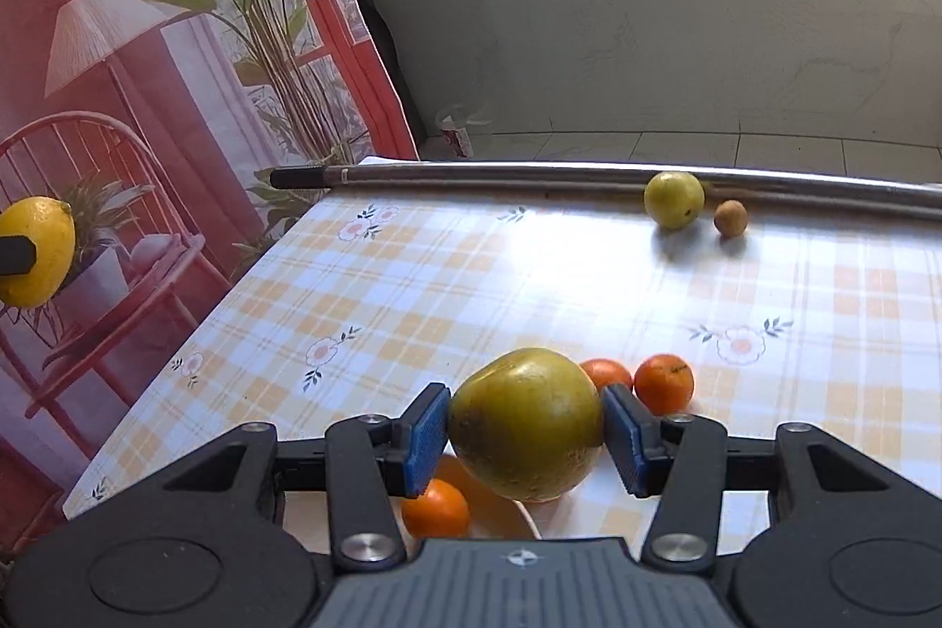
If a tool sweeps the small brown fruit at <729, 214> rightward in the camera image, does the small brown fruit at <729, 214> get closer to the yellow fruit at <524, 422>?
no
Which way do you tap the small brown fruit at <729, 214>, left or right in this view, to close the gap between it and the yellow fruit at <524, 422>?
left
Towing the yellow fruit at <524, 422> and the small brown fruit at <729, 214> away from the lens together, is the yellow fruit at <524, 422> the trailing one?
yes
